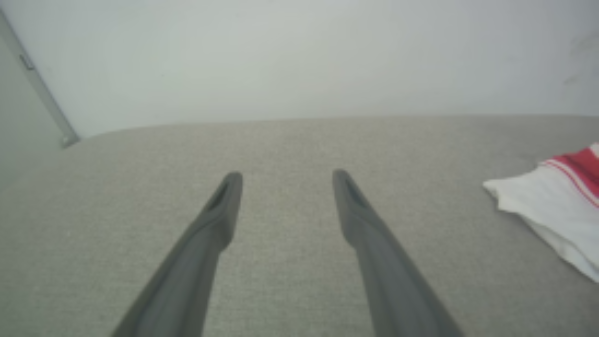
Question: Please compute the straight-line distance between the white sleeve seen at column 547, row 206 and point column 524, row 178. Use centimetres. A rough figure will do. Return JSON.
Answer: {"result_cm": 4}

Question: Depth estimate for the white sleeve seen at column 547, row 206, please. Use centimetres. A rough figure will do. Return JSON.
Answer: {"result_cm": 20}

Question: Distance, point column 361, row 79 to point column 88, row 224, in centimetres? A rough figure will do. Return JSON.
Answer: {"result_cm": 57}

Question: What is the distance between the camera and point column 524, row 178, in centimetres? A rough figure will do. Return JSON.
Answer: {"result_cm": 23}

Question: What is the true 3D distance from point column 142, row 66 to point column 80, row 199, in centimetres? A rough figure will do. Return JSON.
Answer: {"result_cm": 43}

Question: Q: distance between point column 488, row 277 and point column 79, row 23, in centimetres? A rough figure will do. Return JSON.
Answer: {"result_cm": 83}

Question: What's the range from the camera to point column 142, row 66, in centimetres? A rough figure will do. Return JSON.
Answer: {"result_cm": 56}

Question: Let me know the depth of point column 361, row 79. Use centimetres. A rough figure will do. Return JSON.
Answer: {"result_cm": 57}

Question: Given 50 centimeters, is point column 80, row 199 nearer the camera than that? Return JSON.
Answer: {"result": true}

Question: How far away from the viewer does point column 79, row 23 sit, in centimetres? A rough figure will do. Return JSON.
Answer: {"result_cm": 50}

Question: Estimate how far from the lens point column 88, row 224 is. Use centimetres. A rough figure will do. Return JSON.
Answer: {"result_cm": 22}

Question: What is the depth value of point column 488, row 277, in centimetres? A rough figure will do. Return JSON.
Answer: {"result_cm": 16}

